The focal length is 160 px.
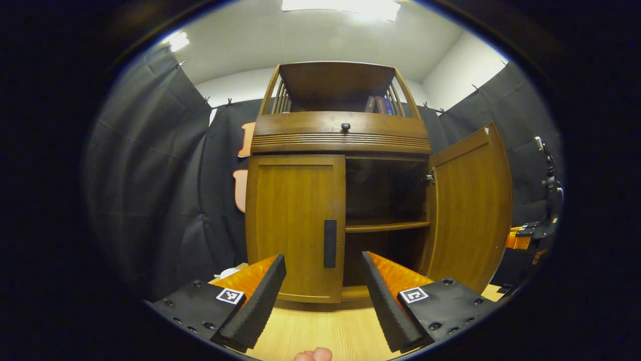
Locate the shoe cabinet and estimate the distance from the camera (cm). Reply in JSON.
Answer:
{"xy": [340, 145], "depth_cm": 43.7}

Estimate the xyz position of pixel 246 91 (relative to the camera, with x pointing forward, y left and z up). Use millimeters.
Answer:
(1745, 1062, 1481)

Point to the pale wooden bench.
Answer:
[320,325]

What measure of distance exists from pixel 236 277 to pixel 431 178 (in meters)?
0.518

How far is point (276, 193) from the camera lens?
1.412 ft

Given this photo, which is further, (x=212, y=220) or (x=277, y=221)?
(x=212, y=220)

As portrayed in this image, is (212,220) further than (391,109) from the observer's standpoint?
Yes

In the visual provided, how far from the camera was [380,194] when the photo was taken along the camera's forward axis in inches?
29.12

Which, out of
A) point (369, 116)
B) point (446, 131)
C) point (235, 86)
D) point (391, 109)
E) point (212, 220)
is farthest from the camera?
point (235, 86)

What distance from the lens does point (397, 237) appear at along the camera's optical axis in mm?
626

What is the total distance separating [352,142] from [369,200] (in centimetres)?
39.9

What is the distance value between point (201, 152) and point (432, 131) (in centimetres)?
184.8

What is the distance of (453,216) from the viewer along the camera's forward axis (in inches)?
11.88

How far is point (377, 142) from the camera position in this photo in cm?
43.6

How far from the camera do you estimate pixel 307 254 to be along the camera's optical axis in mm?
404

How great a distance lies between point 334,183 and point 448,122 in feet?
4.665

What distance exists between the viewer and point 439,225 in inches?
13.70

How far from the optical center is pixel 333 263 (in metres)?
0.365

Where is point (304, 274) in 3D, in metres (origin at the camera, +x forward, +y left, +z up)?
(0.395, 0.047, -0.300)
